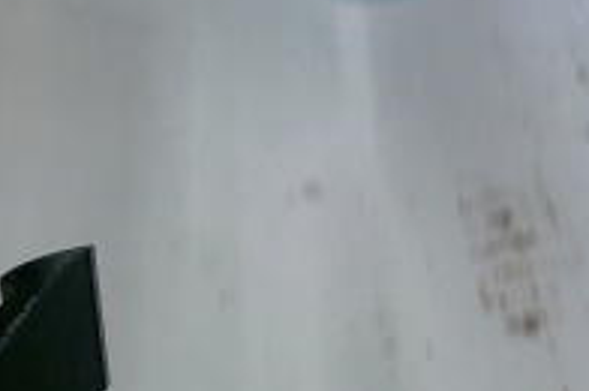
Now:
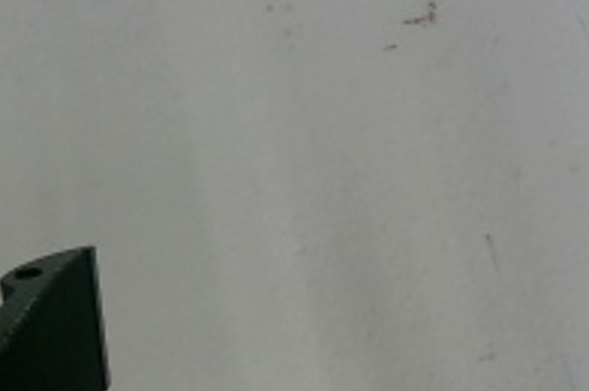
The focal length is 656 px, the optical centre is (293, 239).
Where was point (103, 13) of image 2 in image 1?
[216, 345]
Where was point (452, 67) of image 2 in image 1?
out of view
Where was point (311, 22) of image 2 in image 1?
out of view
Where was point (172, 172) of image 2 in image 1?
out of view
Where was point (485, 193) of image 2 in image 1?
out of view
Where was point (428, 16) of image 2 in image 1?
out of view
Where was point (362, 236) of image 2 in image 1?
out of view
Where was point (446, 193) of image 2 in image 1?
out of view
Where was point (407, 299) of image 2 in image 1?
out of view
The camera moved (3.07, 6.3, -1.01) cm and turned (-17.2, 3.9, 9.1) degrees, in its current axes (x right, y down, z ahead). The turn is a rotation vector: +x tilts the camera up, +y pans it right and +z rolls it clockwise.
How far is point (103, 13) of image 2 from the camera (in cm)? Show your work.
Match in image 1: (216, 345)
Lens distortion: small
Corrected for the turn = (216, 345) rotated by (17.2, -3.9, -9.1) degrees = (173, 162)
Shift in y = 162 - 13 = 149 px
Pixels from centre = 162 - 239 = -77 px
Depth = (focal length * move down - pixels from centre * move ahead) / shift = (656 * 6.3 - (-77) * (-1.01)) / 149 = (4132.8 - 77.77) / 149 = 4055.03 / 149 = 27.2 cm
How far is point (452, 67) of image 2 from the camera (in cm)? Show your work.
Match in image 1: out of view, so can't triangulate
Estimated depth: about 25.9 cm
